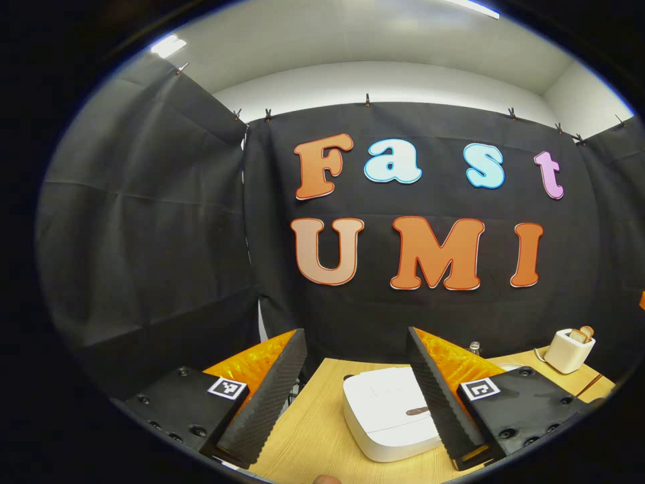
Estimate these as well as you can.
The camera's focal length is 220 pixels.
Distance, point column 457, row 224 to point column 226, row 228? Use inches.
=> Estimated: 35.4 inches.
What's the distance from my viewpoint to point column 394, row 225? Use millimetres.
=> Estimated at 742 millimetres.
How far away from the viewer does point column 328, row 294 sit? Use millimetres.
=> Around 858 millimetres.
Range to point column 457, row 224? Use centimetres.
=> That's 66.0 centimetres.
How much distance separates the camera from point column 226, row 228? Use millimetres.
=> Around 828 millimetres.
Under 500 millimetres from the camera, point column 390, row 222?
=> nope
